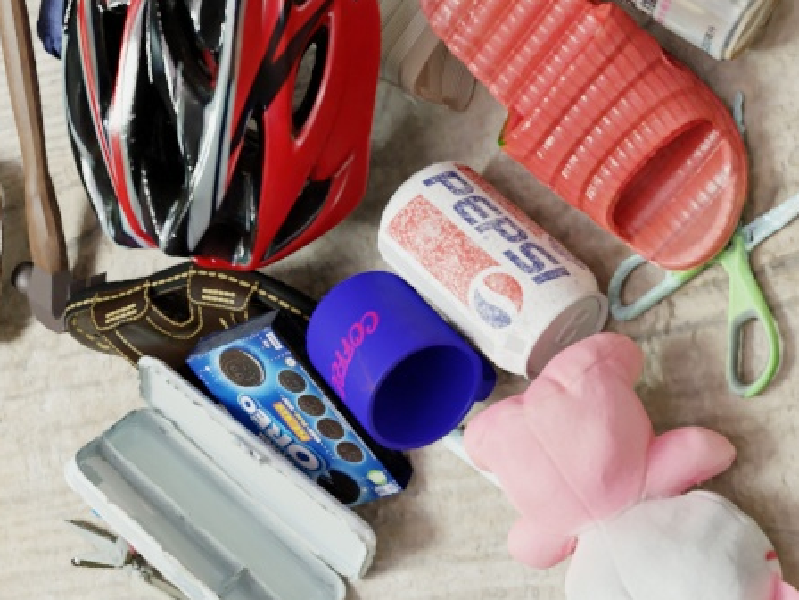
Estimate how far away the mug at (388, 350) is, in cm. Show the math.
Opposite edges: (324, 297), (459, 426)
Real span parallel to the image plane ≈ 11.6 cm
Apparent span = √((459 − 324)² + (426 − 297)²) = 187 px
Focal length ≈ 1640 px
Depth = focal length × real span ÷ apparent span = 1640 × 11.6 ÷ 187 = 101.7 cm
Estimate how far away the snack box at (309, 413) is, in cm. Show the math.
Opposite edges: (229, 328), (366, 503)
Real span parallel to the image plane ≈ 14.7 cm
Apparent span = √((366 − 229)² + (503 − 328)²) = 222 px
Depth = focal length × real span ÷ apparent span = 1640 × 14.7 ÷ 222 = 108.6 cm
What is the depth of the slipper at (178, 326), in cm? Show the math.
Opposite edges: (66, 307), (304, 338)
Real span parallel to the image plane ≈ 16.9 cm
Apparent span = √((304 − 66)² + (338 − 307)²) = 240 px
Depth = focal length × real span ÷ apparent span = 1640 × 16.9 ÷ 240 = 115.5 cm
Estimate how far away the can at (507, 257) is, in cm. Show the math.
Opposite edges: (399, 186), (573, 344)
Real span parallel to the image plane ≈ 14.2 cm
Apparent span = √((573 − 399)² + (344 − 186)²) = 235 px
Depth = focal length × real span ÷ apparent span = 1640 × 14.2 ÷ 235 = 99.1 cm
